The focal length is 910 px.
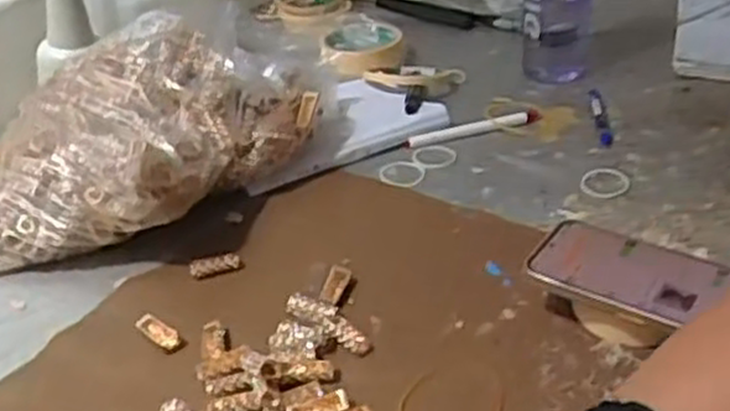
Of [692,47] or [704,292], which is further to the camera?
[692,47]

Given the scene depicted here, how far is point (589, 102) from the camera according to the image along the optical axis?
2.930ft

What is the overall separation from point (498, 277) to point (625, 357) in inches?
4.71

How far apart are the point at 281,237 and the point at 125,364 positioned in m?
0.170

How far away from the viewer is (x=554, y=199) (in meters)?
0.736

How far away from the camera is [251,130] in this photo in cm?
77.9

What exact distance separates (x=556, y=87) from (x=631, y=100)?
0.273 ft

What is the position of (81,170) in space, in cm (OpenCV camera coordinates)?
(-20.2, -2.5, 65.2)

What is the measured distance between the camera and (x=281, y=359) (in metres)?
0.574

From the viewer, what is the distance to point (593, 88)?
2.971 ft

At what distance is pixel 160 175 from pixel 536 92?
1.443ft

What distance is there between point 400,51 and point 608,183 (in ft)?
1.082

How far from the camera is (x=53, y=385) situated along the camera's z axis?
568 millimetres

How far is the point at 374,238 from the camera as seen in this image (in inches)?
27.55

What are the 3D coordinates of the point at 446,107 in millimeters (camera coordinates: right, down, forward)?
(77, -93, 858)

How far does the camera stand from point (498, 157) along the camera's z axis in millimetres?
805

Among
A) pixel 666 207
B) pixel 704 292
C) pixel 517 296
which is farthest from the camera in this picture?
pixel 666 207

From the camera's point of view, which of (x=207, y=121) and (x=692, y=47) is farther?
(x=692, y=47)

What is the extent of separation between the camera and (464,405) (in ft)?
1.753

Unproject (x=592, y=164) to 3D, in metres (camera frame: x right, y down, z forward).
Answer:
(0.197, -0.036, 0.782)

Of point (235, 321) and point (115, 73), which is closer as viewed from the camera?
point (235, 321)

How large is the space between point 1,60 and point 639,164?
24.81 inches

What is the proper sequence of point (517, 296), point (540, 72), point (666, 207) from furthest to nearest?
point (540, 72) → point (666, 207) → point (517, 296)
